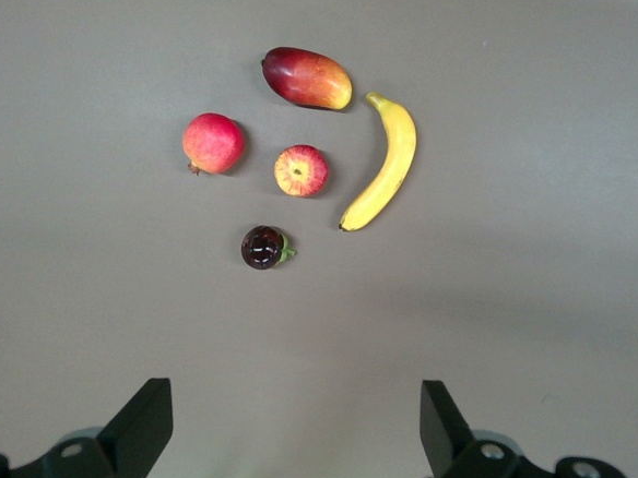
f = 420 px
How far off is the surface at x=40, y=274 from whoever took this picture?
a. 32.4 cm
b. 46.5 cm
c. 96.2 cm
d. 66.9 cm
d
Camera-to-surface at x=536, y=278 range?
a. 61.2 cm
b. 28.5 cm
a
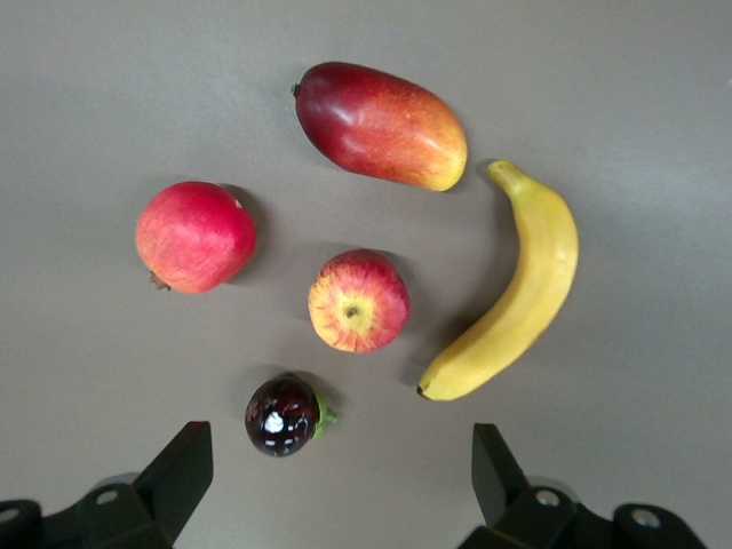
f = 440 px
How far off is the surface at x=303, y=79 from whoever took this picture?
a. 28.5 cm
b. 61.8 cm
a
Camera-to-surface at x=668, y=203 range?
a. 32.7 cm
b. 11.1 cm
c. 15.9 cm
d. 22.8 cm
a
